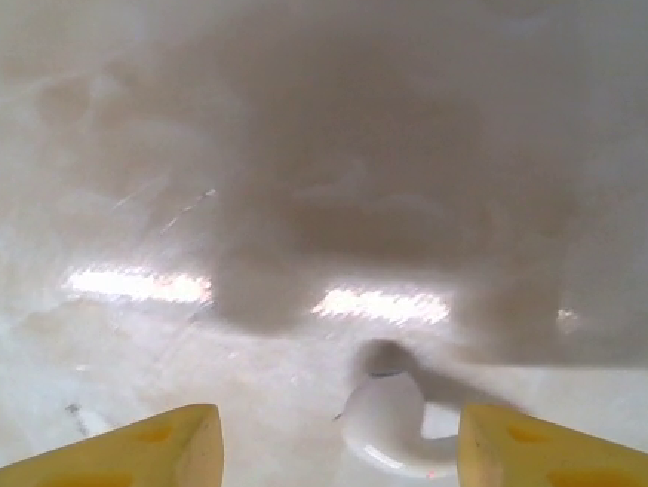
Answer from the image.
1. Is it point [647, 407] or point [300, 0] that's farther from the camera?
point [647, 407]
2. How far away from the viewer does point [387, 379] sit? Answer in metres. A rough figure will do. Number only.
0.11
3. Could you estimate how far point [393, 468] is from the camera? Answer in metres. A rough figure will do. Number only.
0.11
4. Estimate how far from the lens point [310, 135] is. Answer in metres. A rough figure will do. Number only.
0.09
5. Say how far point [202, 89] is from point [417, 238]. Answer in metres. A rough figure will do. Number only.
0.04
6. How far does point [417, 238] lie from the point of view of this shot? Answer in metres. A rough figure will do. Number only.
0.10
